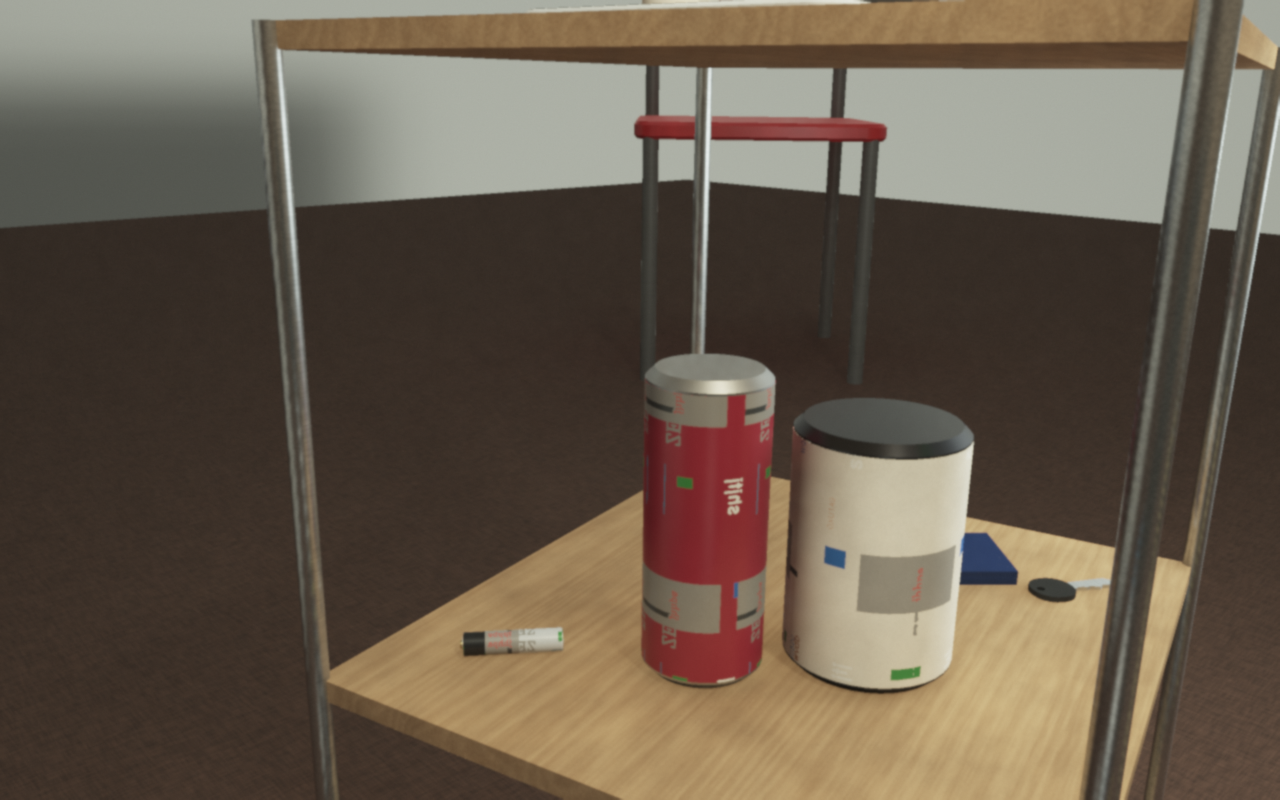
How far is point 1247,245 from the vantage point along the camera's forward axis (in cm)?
53.2

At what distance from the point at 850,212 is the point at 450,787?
164.99 inches

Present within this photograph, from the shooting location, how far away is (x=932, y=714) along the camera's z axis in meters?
0.441

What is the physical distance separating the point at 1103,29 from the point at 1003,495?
1.272 meters

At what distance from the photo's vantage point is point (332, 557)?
48.52 inches

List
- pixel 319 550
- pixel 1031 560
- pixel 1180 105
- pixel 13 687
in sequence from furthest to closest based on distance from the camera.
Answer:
pixel 13 687
pixel 1031 560
pixel 319 550
pixel 1180 105

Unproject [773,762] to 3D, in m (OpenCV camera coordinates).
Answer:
(0.050, 0.136, 0.408)

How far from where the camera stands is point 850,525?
434 millimetres

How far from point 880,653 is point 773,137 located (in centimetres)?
152.0

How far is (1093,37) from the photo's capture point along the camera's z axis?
9.92 inches

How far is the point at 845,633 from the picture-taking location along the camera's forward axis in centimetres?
44.7

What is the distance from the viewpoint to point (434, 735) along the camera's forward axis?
1.415ft

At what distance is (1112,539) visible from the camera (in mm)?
1308

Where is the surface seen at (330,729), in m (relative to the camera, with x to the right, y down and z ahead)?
(-0.133, 0.141, 0.466)

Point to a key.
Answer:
(1063, 588)

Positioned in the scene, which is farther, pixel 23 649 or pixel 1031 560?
pixel 23 649

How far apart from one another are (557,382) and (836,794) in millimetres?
1604

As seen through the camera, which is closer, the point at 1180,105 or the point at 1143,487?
the point at 1180,105
